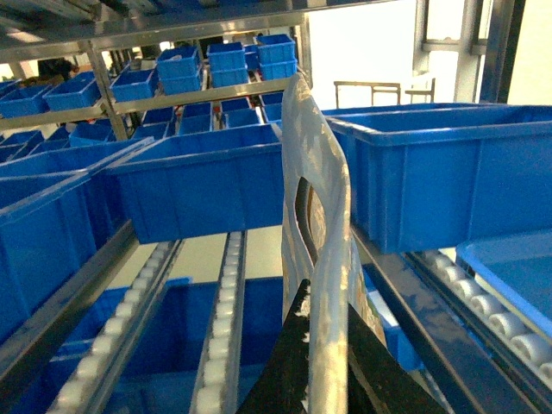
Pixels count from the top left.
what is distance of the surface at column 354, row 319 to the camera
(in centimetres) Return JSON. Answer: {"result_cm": 8.0}
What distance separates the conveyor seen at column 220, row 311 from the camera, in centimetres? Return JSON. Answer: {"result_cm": 46.7}
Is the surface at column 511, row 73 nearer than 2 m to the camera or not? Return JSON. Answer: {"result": true}
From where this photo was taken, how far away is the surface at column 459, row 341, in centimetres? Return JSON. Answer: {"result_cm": 33.6}
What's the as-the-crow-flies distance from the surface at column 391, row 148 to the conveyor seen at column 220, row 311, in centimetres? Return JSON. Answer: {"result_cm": 30.7}
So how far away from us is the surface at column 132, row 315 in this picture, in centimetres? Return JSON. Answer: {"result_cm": 49.7}
